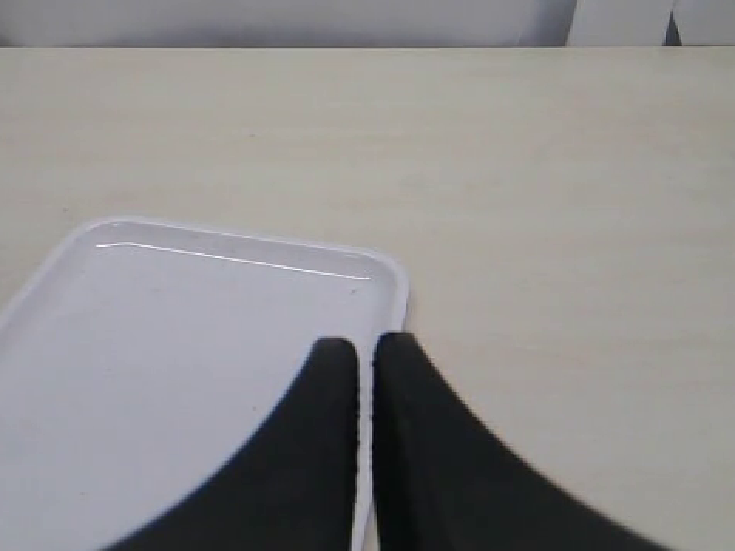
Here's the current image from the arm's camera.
**Question:** How far back from the lens is the surface at column 465, row 471? Use centimetres.
**Answer:** 7.8 cm

**Question:** Determine the distance from the surface at column 312, row 531 to the surface at column 453, row 22. Use centimetres.
**Answer:** 70.5 cm

**Question:** From the camera's point of view, is the surface at column 508, row 505 more than 16 cm away? Yes or no?
**Answer:** no

**Question:** Can you tell me whether the surface at column 312, row 531 or the surface at column 321, row 297 is closer to the camera?
**Answer:** the surface at column 312, row 531

